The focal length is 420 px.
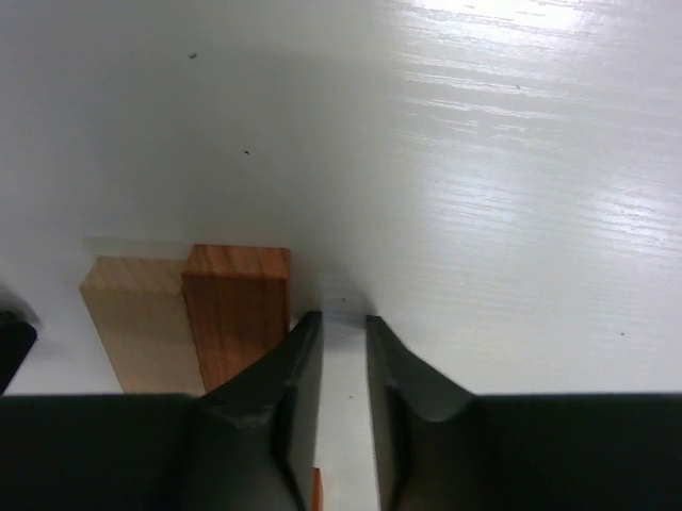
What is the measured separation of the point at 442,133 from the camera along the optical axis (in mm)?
109

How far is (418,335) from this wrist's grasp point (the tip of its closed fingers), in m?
0.03

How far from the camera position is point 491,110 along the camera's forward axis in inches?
4.17

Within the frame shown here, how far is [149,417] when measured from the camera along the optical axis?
33mm

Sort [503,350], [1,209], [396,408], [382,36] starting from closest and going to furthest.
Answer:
[396,408] → [382,36] → [1,209] → [503,350]

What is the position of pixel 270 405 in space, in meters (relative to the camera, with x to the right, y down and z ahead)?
(-0.013, 0.023, 0.068)

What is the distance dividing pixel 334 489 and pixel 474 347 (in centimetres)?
13.4

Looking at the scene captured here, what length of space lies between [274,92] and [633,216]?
112 millimetres

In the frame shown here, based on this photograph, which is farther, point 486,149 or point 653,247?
point 653,247

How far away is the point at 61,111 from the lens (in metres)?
0.10

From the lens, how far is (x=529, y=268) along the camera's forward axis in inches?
5.49

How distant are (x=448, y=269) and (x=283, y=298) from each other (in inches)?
2.14

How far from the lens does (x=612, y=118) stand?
0.11 m

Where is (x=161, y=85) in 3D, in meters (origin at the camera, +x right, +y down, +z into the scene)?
(-0.045, -0.042, 0.100)

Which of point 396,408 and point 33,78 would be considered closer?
point 396,408

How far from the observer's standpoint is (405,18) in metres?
0.09

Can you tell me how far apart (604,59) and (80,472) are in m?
0.12

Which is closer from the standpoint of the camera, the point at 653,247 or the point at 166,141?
the point at 166,141

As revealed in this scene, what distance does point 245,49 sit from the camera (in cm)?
9.6

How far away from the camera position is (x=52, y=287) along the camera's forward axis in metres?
0.14

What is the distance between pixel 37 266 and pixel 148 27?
86mm

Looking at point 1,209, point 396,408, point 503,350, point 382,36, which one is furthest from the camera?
point 503,350

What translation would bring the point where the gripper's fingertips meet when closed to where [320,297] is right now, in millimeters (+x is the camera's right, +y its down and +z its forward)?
(-7, -9, -5)

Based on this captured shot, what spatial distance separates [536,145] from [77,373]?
18.4 centimetres

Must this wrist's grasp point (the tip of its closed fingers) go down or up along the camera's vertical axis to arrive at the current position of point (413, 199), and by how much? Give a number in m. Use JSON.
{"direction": "up", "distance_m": 0.039}

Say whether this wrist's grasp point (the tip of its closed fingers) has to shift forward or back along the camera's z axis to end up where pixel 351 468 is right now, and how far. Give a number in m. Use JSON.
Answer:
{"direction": "forward", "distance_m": 0.073}

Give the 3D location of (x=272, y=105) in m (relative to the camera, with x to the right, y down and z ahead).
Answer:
(-0.019, -0.038, 0.104)
